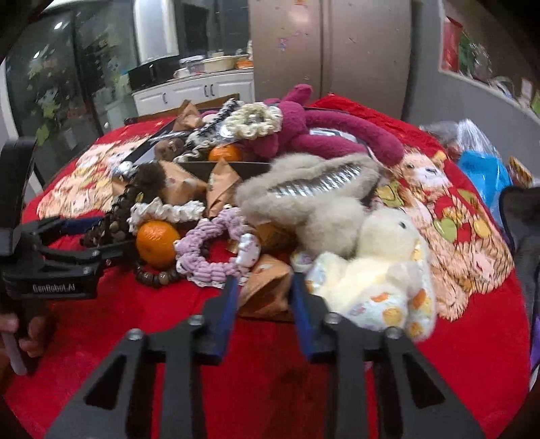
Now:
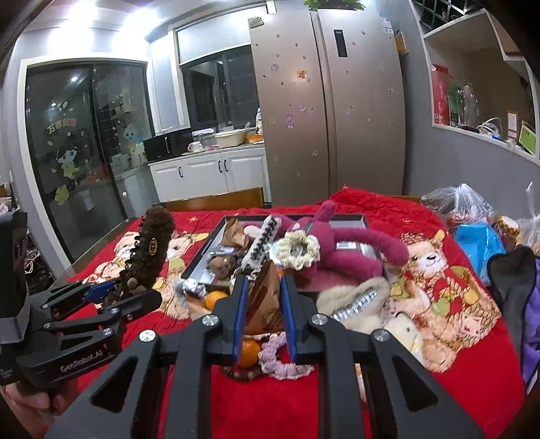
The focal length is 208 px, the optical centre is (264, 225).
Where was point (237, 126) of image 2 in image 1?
[227, 53]
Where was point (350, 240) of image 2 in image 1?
[328, 127]
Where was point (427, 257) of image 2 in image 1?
[426, 169]
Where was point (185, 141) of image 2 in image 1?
[171, 69]
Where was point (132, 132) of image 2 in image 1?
[116, 63]
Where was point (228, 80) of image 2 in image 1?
[223, 11]
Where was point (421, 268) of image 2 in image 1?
[419, 178]
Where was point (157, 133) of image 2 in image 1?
[142, 62]
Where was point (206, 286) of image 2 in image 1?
[139, 166]
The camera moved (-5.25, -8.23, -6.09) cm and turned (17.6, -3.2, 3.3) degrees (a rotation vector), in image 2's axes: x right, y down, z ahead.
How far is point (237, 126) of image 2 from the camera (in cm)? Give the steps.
Same point in image 1: (227, 53)
Lens distortion: too large to triangulate
Depth by eye ≈ 198.9 cm
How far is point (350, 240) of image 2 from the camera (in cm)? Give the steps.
Same point in image 1: (328, 127)
Lens distortion: too large to triangulate
Depth by eye ≈ 32.2 cm
